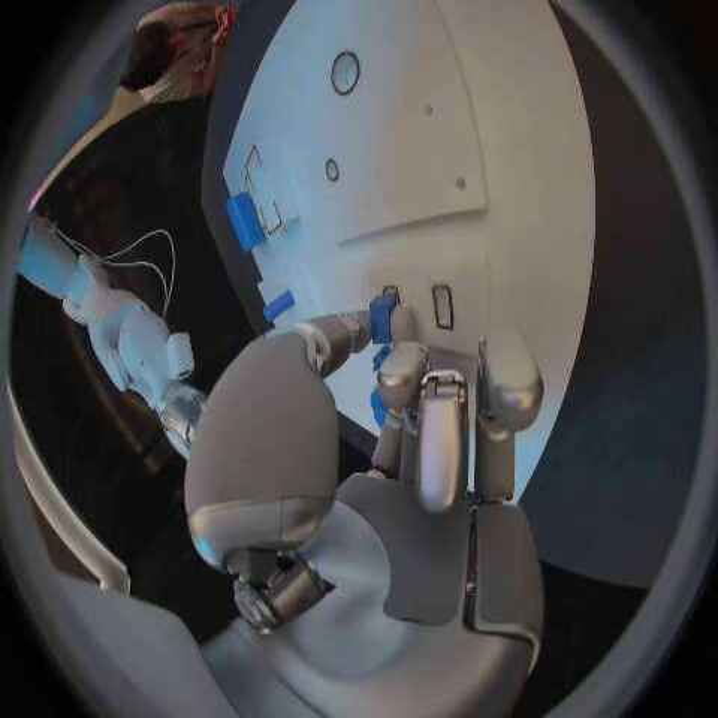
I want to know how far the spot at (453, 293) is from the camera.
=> about 0.104 metres
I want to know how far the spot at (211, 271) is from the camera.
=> about 0.481 metres
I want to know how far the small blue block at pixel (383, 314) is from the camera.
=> about 0.130 metres
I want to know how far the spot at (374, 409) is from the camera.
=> about 0.220 metres
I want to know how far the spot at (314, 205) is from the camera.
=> about 0.139 metres
